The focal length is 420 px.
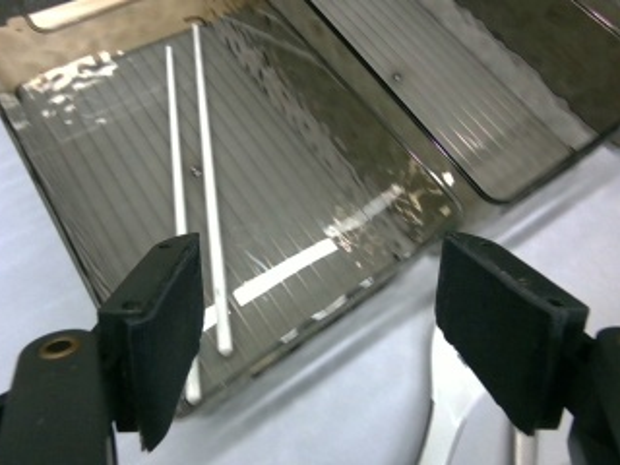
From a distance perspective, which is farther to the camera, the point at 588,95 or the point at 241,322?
the point at 588,95

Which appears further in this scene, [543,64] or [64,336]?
[543,64]

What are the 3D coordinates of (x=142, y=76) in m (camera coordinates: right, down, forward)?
(-0.121, -0.113, 0.296)

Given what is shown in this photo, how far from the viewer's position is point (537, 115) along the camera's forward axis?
32.5 cm

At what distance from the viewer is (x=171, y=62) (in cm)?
30.3

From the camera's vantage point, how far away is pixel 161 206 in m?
0.26

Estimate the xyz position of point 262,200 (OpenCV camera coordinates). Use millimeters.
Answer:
(-30, -20, 267)

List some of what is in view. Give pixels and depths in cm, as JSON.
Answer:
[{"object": "white chopsticks", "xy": [210, 194], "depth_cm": 26.0}]

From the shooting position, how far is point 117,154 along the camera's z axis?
267 mm

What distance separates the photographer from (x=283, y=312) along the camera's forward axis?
0.24m

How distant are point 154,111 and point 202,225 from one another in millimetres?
95

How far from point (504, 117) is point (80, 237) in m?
0.31

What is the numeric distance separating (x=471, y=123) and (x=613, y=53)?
9.1 centimetres

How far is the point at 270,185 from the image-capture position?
27.2cm

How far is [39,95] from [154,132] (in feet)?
0.28

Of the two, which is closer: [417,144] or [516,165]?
[417,144]

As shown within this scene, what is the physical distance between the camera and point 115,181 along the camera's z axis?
10.21 inches

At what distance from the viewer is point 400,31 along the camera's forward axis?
0.34m
